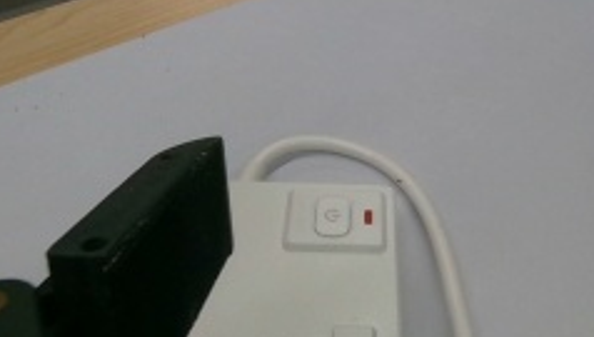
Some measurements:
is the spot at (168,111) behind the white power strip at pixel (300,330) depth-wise yes
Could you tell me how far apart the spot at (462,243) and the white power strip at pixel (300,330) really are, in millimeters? 86
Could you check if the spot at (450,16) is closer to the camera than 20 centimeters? no
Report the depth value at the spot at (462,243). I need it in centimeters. 23.0
